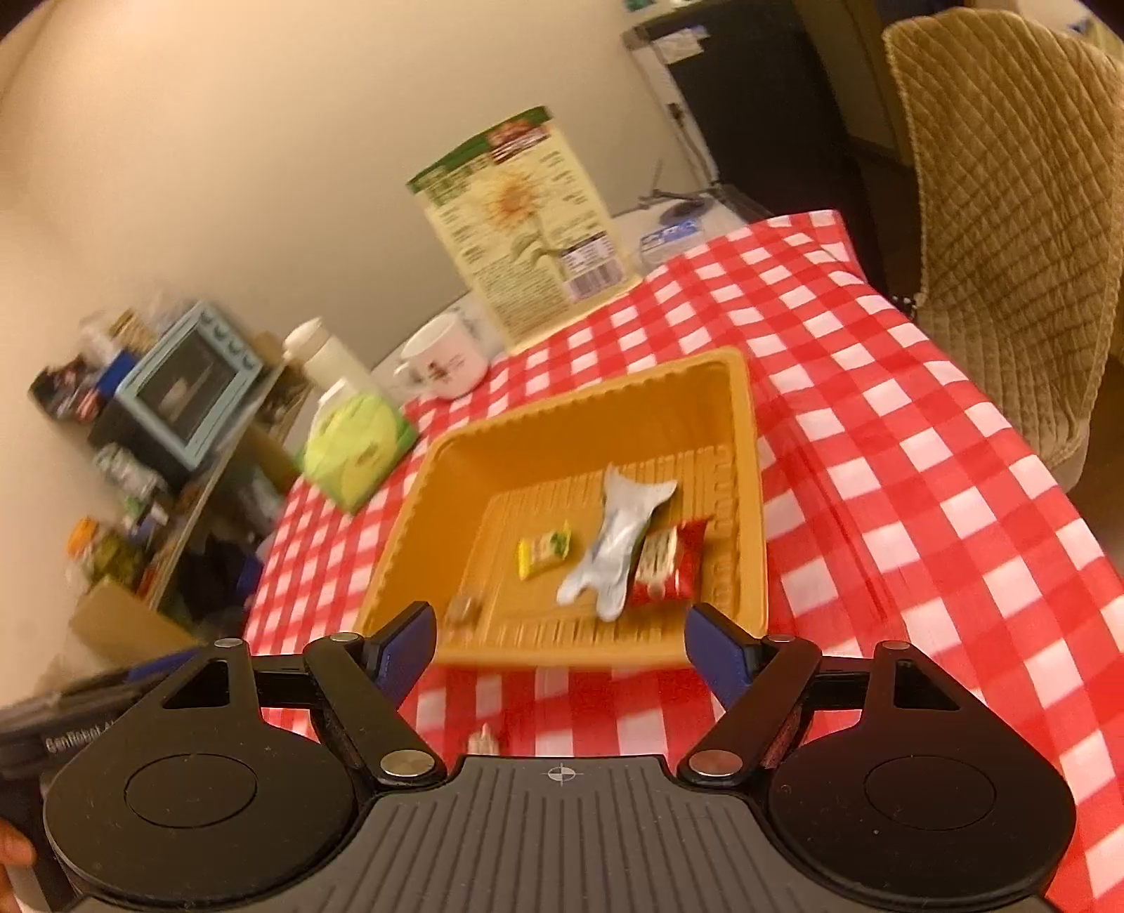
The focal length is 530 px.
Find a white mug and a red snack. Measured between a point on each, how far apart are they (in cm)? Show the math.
White mug: pixel (442, 356), depth ~ 59.4 cm
Red snack: pixel (669, 565), depth ~ 29.4 cm
Offset across the image ~ 28.1 cm
Depth offset = 59.4 - 29.4 = 30.0 cm
Total distance = sqrt(offset across the image**2 + depth offset**2) = sqrt(28.1**2 + 30.0**2) = 41.1 cm
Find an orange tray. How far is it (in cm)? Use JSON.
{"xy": [509, 477], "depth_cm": 45.1}
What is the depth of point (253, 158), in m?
0.962
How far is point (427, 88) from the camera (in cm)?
92.3
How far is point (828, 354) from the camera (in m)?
0.372
